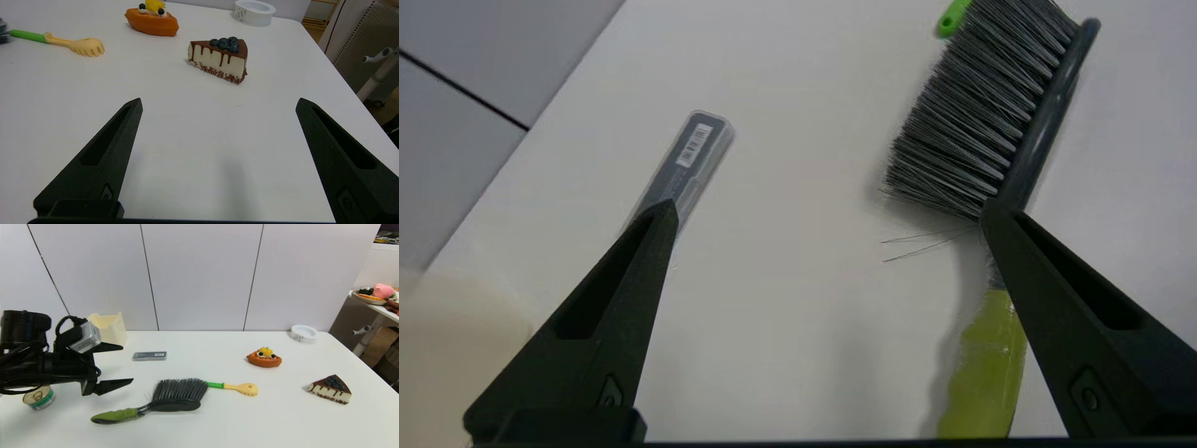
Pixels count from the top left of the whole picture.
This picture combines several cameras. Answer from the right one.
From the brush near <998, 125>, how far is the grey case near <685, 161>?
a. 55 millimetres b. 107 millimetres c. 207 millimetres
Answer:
c
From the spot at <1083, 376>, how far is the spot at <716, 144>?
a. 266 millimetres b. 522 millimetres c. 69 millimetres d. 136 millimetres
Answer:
a
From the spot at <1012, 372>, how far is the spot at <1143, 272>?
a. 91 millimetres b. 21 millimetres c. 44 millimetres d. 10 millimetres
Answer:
a
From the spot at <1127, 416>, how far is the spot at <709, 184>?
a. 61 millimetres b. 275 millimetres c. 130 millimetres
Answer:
b
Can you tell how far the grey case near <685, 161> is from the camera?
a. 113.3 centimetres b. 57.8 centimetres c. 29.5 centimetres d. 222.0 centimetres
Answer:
c
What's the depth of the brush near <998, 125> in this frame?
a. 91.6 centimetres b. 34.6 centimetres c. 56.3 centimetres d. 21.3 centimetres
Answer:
d
